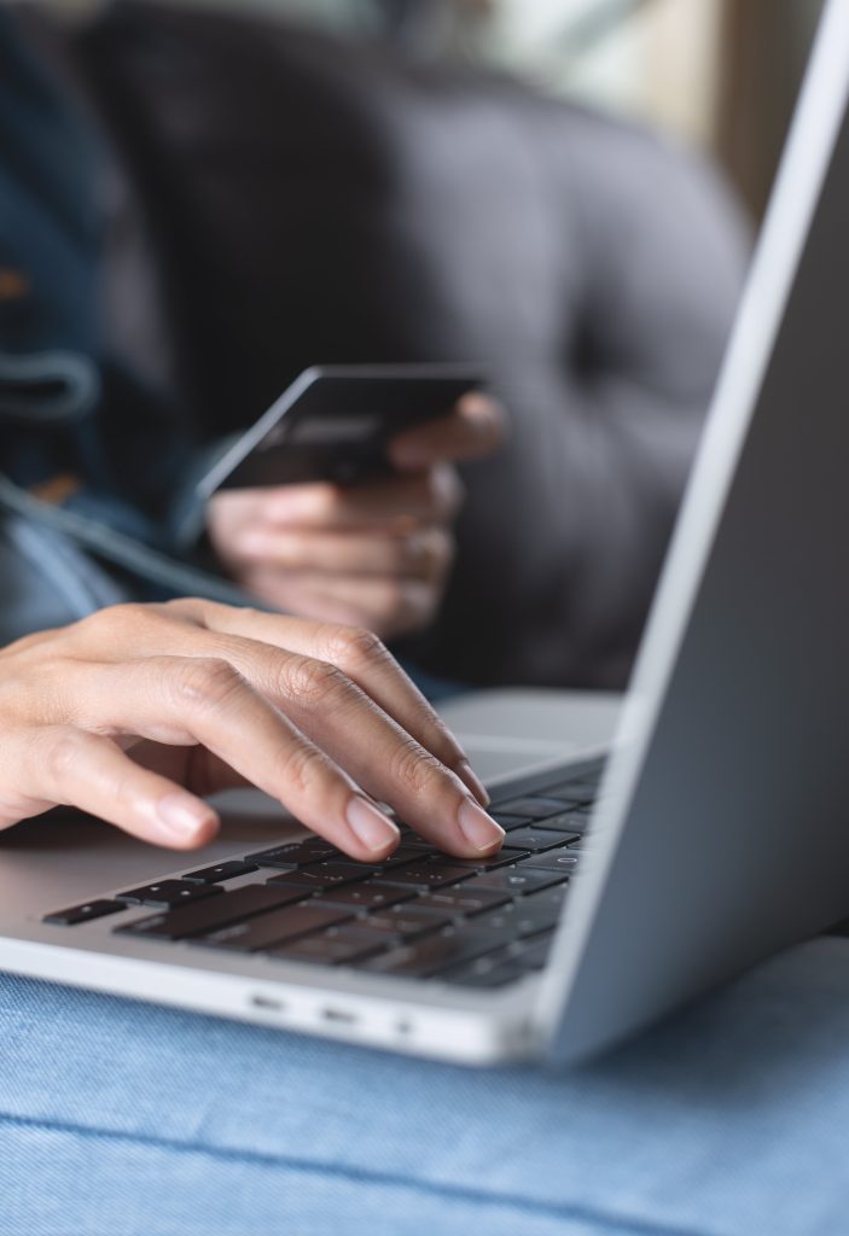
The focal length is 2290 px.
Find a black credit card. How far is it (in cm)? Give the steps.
Location: (337, 424)
Opposite edges: (197, 488), (476, 369)
Apparent size = √((476 − 197)² + (488 − 369)²) = 303 px
Actual size ≈ 8.2 cm
Distance from the camera = focal length × actual size / apparent size = 2290 × 8.2 / 303 = 62.0 cm
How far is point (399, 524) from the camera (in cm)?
75.6
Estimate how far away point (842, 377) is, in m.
0.382
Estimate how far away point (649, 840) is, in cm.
37.4
